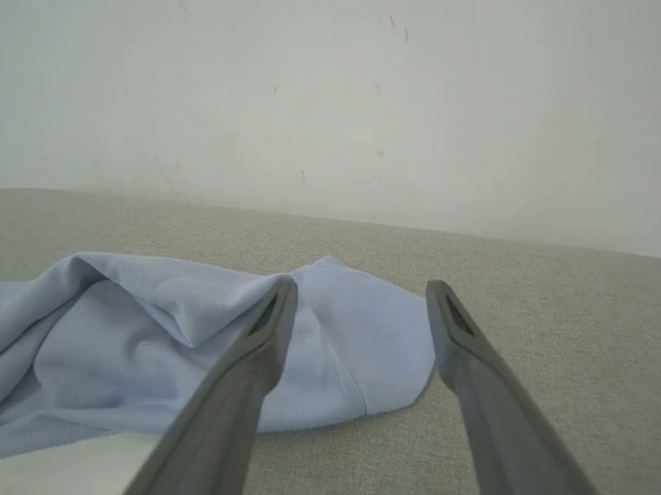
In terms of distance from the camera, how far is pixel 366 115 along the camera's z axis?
0.476 m

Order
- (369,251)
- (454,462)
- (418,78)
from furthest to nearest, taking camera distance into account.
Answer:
(418,78) → (369,251) → (454,462)

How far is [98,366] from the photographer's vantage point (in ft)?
0.631

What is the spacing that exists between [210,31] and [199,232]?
289 millimetres

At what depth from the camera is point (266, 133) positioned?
0.537 meters

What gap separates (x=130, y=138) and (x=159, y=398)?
561 millimetres

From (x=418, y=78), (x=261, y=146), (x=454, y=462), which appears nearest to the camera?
(x=454, y=462)

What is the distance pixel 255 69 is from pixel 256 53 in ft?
0.071

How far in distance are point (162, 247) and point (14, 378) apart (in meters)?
0.181

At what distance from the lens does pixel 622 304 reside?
280 millimetres

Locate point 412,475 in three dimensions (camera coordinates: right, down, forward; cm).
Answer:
(4.3, 12.1, 17.5)

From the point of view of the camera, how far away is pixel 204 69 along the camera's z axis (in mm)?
504

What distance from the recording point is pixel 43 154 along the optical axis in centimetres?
69.6

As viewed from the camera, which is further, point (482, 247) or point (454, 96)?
point (454, 96)

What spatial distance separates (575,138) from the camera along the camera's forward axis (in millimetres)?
413

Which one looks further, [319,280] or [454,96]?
[454,96]

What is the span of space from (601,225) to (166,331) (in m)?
0.569

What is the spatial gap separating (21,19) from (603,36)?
2.681 ft

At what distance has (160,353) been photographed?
19.5 cm

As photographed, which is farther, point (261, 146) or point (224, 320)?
point (261, 146)

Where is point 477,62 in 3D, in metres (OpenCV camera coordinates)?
(0.180, -0.227, 0.399)

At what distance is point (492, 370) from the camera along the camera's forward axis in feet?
0.234

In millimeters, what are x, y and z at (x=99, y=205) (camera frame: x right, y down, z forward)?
(-303, -56, 470)
